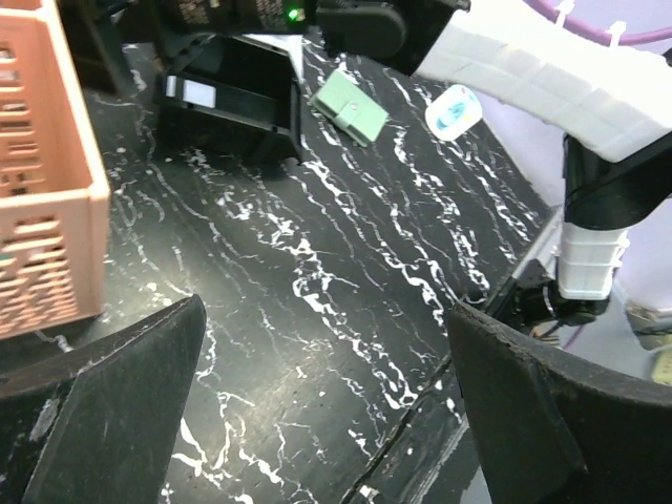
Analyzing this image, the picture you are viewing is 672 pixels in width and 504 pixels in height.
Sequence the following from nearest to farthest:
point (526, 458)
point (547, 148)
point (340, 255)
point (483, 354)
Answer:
point (526, 458) < point (483, 354) < point (340, 255) < point (547, 148)

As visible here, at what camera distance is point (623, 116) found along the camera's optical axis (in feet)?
0.939

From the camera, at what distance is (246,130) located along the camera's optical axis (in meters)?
0.449

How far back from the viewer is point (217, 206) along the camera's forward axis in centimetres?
47.4

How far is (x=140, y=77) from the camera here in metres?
0.474

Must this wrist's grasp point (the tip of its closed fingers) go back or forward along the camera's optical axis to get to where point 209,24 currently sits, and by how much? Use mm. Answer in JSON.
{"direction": "forward", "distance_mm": 137}

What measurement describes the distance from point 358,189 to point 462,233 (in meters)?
0.197

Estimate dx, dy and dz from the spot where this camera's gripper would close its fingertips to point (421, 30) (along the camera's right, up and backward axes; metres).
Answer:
(0.060, 0.158, -0.105)

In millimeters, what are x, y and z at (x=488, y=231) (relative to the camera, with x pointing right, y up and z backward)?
(270, 39, -691)

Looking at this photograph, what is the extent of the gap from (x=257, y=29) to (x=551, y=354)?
28.0cm

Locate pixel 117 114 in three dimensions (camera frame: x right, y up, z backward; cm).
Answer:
(-23.3, 15.4, -44.9)

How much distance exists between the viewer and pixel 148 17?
0.280m

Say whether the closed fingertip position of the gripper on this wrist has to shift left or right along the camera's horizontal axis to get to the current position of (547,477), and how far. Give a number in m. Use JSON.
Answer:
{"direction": "right", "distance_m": 0.045}

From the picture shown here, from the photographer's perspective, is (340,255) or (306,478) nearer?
(306,478)

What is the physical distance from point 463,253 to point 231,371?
1.312 ft

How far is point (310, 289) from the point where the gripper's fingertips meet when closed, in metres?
0.351

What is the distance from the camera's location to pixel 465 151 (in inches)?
28.53

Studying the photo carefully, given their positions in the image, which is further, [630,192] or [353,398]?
[353,398]

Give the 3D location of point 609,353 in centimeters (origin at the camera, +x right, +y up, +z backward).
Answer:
(52.2, -18.3, -75.6)

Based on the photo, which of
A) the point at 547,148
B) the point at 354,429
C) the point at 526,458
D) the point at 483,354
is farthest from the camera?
the point at 547,148

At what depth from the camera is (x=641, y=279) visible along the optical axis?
811mm

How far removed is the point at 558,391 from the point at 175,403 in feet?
0.336

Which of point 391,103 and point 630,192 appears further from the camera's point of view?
point 391,103

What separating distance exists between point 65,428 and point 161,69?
0.998 feet

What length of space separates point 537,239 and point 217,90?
1.964 feet

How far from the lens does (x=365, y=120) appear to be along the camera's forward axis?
1.978 feet

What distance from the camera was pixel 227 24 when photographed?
0.285 m
